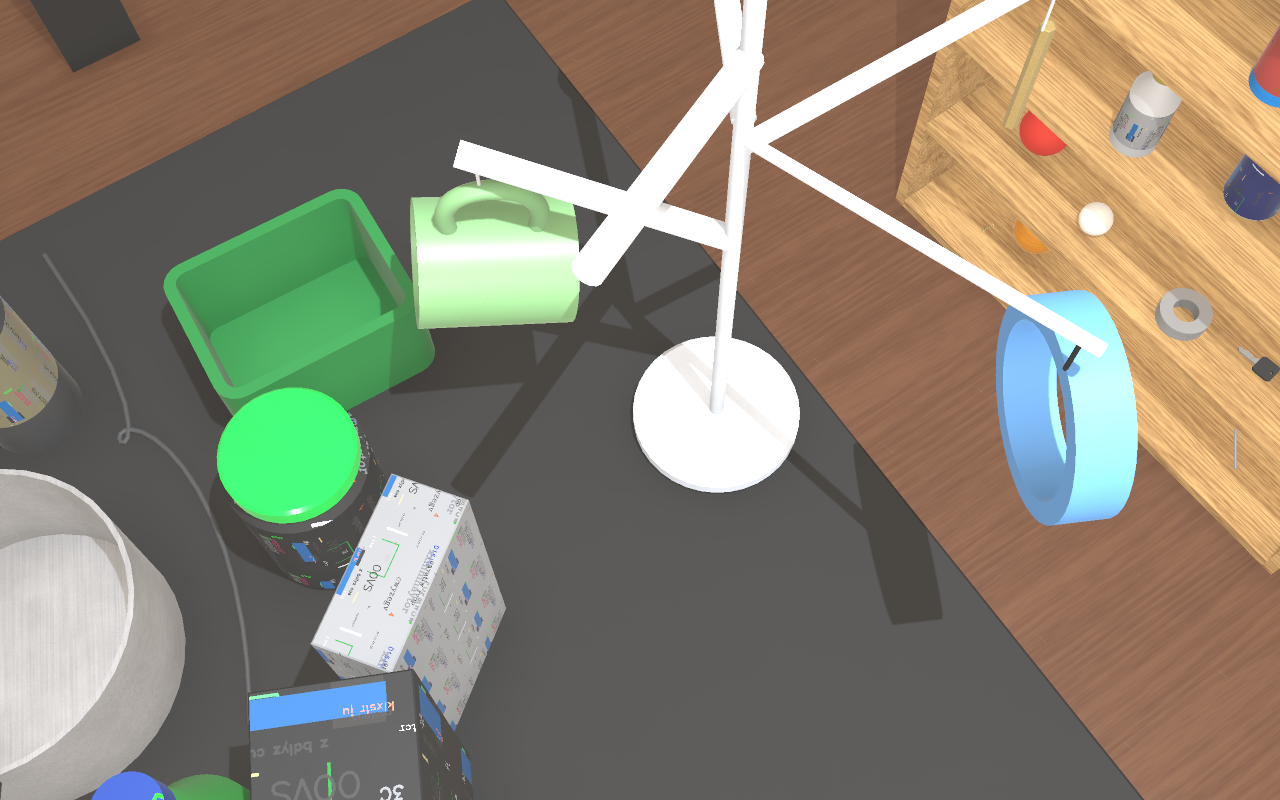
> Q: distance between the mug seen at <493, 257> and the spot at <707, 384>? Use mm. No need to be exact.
208mm
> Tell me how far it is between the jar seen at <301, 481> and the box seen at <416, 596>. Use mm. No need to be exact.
123mm
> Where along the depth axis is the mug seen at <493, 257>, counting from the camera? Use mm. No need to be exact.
698mm
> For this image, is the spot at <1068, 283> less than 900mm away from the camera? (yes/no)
No
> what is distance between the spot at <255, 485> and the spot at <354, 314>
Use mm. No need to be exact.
206mm
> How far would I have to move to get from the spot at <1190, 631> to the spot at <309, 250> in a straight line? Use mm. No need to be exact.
1329mm
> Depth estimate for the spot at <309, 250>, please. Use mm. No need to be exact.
876mm
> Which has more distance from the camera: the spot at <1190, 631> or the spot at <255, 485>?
The spot at <1190, 631>
